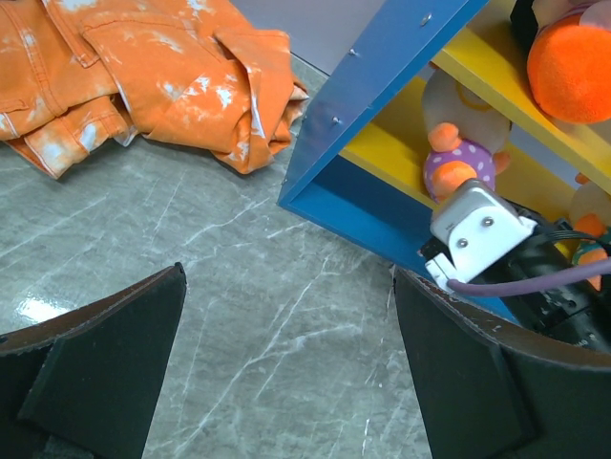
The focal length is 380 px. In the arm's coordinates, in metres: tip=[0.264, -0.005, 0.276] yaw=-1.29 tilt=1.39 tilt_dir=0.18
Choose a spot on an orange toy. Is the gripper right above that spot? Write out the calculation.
Orange toy: at (569, 57)
Where the gripper would land: (163, 362)
Offset right in the picture ≈ 0.198 m
Offset up in the picture ≈ 0.196 m
Picture right, in the arm's axes = (cos(yaw), sin(yaw)) = (cos(-1.29), sin(-1.29)) = (0.277, -0.961)
Picture up, in the arm's axes = (-sin(yaw), cos(yaw)) = (0.961, 0.277)
Move = offset right × picture right + offset up × picture up = 0.198 × (0.277, -0.961) + 0.196 × (0.961, 0.277) = (0.243, -0.136) m
New position = tip + move = (0.264, -0.005) + (0.243, -0.136) = (0.507, -0.141) m
Length of the move = √(0.243² + (-0.136)²) = 0.278 m
Lined up (within 0.02 m)? 0.278 ≥ 0.02, so no
